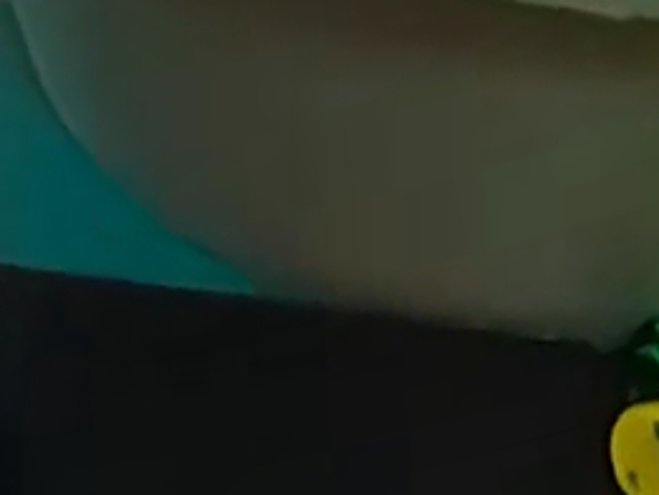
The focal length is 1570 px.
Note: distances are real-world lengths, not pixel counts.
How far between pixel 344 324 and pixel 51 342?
6.6 cm

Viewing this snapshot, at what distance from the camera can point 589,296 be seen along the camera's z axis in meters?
0.33

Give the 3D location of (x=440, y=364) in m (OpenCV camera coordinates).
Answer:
(0.024, 0.026, 0.348)

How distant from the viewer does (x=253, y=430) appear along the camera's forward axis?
0.36m

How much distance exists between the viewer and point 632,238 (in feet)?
1.03

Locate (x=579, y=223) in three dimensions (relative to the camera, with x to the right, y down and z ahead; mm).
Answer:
(48, -5, 308)

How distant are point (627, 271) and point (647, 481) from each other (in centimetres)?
4.4

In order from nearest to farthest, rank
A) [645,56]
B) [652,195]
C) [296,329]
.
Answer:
1. [645,56]
2. [652,195]
3. [296,329]

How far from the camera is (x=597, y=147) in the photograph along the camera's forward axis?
28.6cm

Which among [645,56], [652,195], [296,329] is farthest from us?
[296,329]

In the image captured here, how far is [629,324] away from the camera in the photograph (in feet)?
1.11

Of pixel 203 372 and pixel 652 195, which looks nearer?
pixel 652 195

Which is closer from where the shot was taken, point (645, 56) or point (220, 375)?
point (645, 56)

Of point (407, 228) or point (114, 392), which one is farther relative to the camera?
point (114, 392)

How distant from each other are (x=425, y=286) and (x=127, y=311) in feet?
0.21

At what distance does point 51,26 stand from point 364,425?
12.0cm

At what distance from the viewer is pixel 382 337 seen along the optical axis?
0.34 m

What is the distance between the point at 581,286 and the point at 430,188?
0.151ft

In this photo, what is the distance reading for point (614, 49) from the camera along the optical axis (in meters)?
0.26

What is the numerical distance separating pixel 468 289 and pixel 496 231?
2.2cm

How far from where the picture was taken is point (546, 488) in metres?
0.36

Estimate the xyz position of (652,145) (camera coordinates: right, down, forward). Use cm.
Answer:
(5.8, -1.8, 28.8)

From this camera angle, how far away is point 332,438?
0.36 meters
